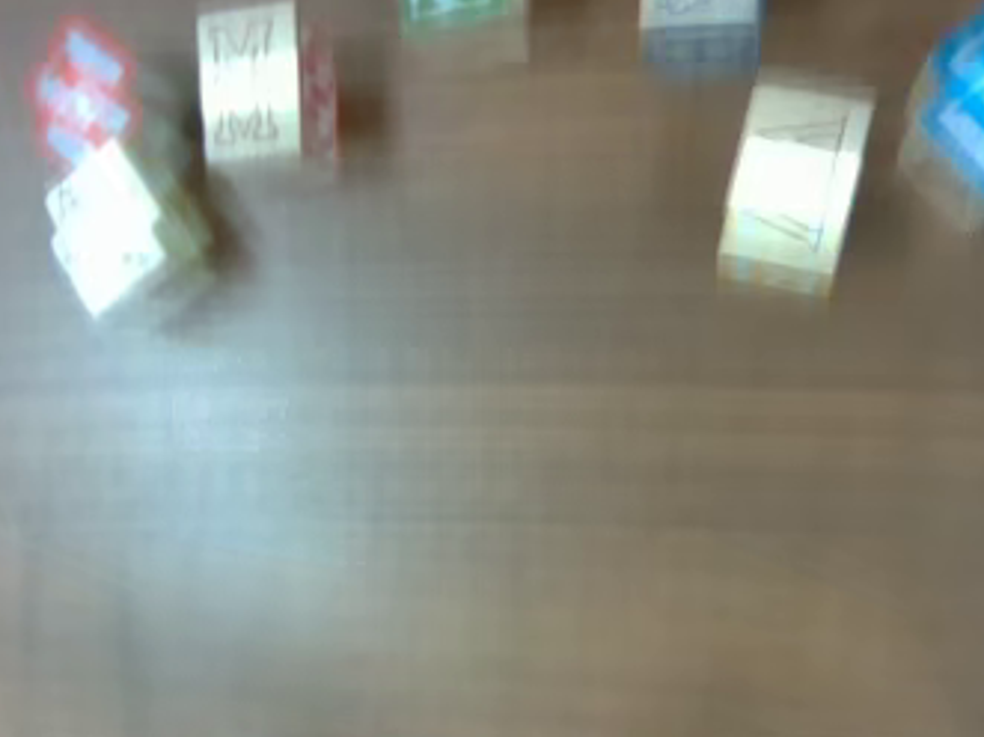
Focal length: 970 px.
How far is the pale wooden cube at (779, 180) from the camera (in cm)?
23.9
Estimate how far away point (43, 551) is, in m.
0.323
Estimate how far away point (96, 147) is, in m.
0.283
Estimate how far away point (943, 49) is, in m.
0.235
